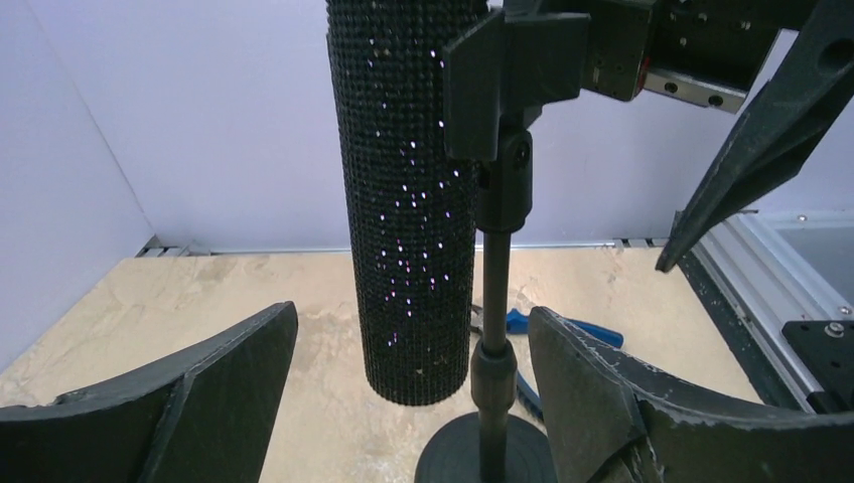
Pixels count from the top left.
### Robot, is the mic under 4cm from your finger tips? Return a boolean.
false

